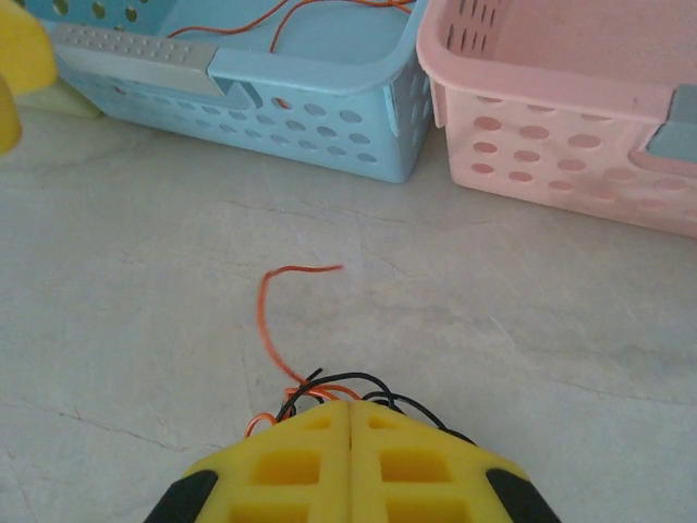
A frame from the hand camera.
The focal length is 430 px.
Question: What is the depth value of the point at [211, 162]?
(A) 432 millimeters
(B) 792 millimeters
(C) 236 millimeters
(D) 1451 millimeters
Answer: C

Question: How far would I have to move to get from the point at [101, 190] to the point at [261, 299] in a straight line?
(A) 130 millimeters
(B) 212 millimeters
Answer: A

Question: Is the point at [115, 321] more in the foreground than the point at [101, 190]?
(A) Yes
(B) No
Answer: A

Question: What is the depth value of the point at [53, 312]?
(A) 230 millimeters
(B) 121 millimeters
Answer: A

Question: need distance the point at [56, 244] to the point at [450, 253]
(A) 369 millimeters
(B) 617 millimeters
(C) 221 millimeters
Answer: C

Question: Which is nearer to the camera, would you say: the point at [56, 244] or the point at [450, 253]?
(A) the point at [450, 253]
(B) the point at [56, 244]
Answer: A

